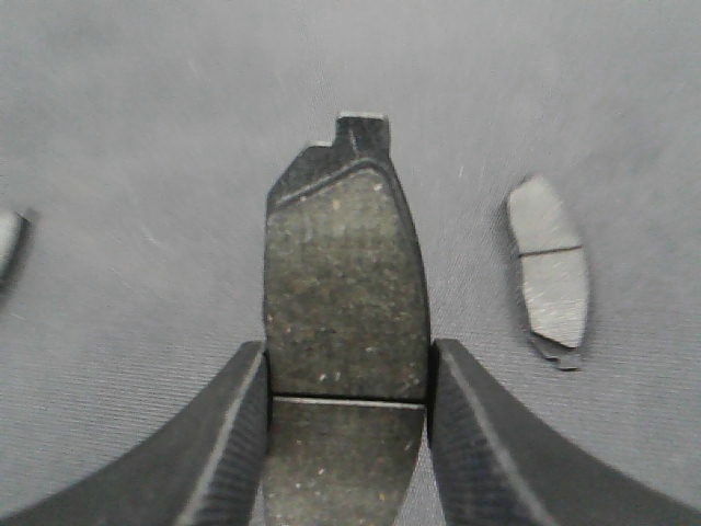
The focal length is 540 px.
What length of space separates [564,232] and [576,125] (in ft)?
0.270

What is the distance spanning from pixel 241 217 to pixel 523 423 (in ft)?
0.984

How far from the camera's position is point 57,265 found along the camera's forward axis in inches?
14.80

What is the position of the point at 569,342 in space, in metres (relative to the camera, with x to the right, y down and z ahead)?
(0.113, 0.050, 0.283)

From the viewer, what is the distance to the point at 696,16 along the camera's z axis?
1.193ft

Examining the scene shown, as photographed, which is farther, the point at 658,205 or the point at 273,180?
the point at 273,180

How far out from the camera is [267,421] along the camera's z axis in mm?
116

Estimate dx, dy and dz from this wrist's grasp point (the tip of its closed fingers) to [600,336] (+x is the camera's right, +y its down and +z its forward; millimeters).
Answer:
(134, 19, 173)

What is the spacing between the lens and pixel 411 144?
1.189 feet

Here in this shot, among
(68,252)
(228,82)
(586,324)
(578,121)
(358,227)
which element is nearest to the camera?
(358,227)

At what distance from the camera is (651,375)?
0.281 metres

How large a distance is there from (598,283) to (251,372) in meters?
0.258

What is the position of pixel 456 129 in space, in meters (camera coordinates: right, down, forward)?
(0.070, -0.077, 0.360)

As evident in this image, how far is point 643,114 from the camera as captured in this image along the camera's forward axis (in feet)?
1.119

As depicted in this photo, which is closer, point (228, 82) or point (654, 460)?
point (654, 460)

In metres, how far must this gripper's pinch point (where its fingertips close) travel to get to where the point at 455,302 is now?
0.204

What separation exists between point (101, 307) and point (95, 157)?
122mm

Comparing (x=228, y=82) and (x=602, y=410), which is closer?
(x=602, y=410)

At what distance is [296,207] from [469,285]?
22.2 centimetres

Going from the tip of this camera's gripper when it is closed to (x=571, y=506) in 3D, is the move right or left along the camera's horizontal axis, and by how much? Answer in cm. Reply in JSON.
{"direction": "right", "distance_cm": 2.5}

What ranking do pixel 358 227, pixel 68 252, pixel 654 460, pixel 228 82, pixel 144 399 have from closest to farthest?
pixel 358 227
pixel 654 460
pixel 144 399
pixel 68 252
pixel 228 82

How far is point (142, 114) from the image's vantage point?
1.370ft

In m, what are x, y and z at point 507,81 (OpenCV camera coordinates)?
(0.107, -0.111, 0.369)

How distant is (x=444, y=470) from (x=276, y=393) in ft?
0.124

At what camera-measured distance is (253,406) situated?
0.098 m

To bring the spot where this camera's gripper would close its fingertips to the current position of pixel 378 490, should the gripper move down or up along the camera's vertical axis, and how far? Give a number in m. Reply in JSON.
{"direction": "down", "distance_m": 0.024}

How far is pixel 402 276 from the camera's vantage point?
0.372ft
